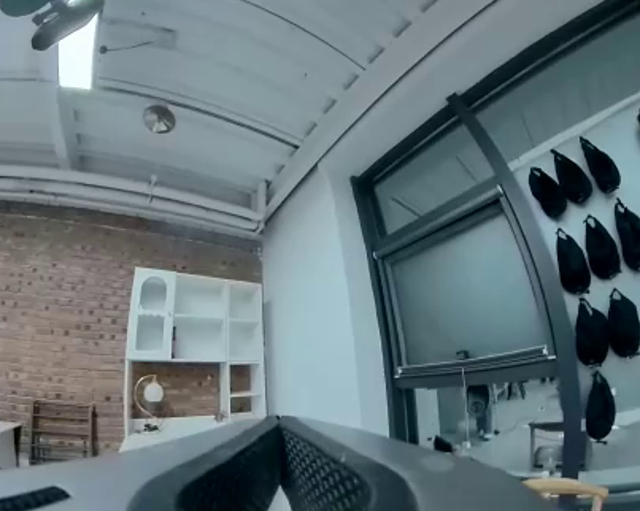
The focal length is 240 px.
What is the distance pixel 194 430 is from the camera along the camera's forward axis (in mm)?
1183

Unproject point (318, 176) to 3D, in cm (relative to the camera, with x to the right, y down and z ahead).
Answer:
(-0.6, -64.0, 196.8)

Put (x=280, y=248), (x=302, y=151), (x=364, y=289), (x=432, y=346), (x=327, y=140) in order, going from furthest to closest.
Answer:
(x=280, y=248), (x=302, y=151), (x=327, y=140), (x=364, y=289), (x=432, y=346)

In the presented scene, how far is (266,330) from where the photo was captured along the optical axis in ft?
7.079

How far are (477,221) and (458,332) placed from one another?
60.2 cm

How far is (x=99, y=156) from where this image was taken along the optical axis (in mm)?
1595

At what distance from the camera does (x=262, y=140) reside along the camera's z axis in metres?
1.948

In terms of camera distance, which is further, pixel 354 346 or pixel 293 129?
pixel 293 129

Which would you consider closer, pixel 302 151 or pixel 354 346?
pixel 354 346

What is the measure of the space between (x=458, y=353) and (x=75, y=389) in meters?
2.537

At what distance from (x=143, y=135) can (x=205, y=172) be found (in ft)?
2.120

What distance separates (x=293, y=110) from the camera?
174.5cm

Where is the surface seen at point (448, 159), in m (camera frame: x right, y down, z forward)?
(0.868, -0.665, 1.559)

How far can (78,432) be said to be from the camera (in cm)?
85.8

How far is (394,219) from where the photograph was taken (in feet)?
6.012

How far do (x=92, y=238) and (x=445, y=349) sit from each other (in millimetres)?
2748

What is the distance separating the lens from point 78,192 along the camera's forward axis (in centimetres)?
135.8

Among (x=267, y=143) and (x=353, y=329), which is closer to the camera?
(x=353, y=329)

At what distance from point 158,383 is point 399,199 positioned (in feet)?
7.323

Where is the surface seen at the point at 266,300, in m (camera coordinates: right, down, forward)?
(-0.529, 0.439, 2.280)

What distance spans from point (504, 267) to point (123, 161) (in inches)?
113.71

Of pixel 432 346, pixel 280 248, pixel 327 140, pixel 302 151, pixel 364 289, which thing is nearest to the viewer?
pixel 432 346

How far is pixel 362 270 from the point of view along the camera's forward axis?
160.0cm
